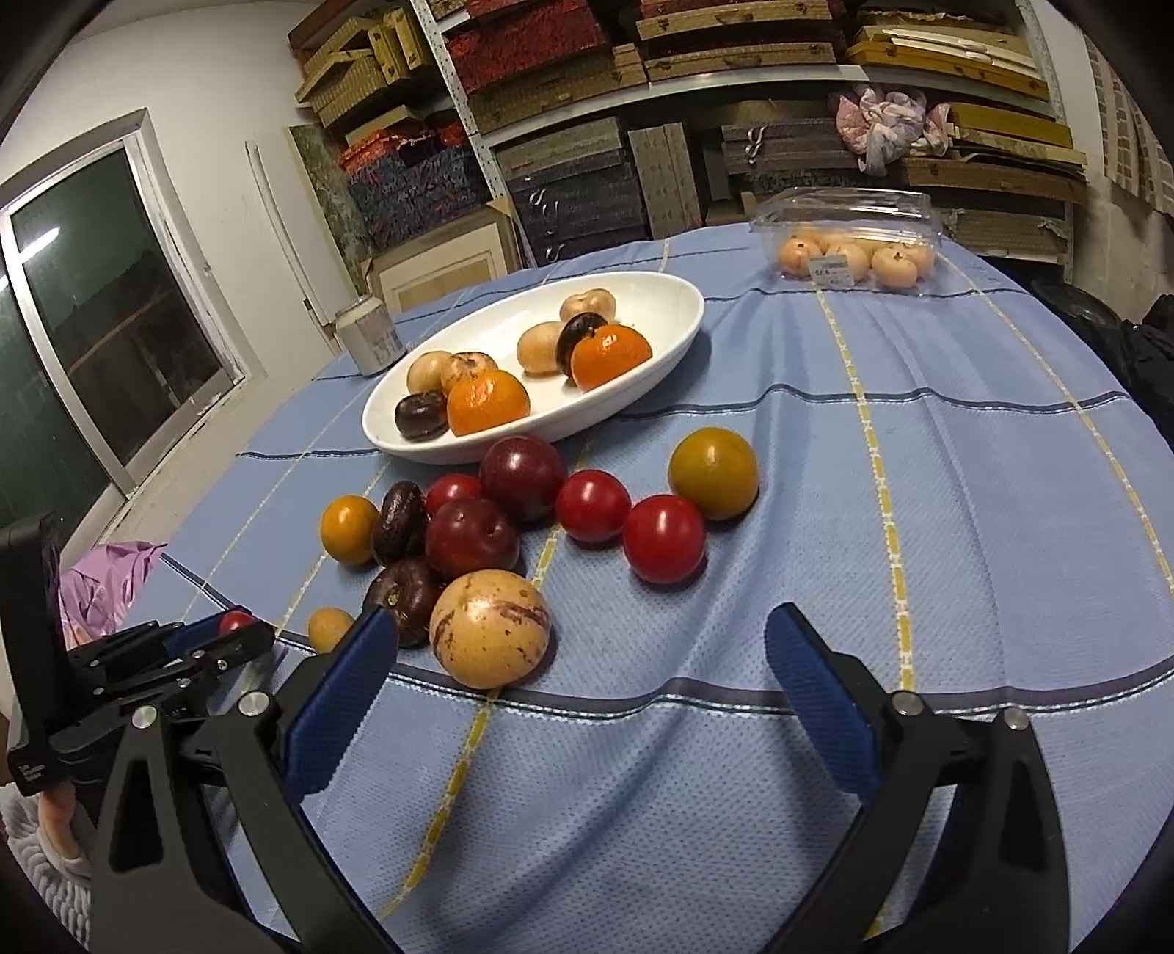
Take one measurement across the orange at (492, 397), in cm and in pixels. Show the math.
Real size ≈ 4.6 cm
Edges: (447, 412), (525, 388)
Apparent size = √((525 − 447)² + (412 − 388)²) = 82 px
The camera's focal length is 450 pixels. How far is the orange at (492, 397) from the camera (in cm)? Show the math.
Depth = focal length × real size ÷ apparent size = 450 × 4.6 ÷ 82 = 25.2 cm
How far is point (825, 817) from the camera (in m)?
0.09
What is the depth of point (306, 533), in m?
0.28
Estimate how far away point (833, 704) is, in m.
0.07
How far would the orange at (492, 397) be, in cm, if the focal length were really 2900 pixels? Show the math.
Depth = focal length × real size ÷ apparent size = 2900 × 4.6 ÷ 82 = 162.7 cm
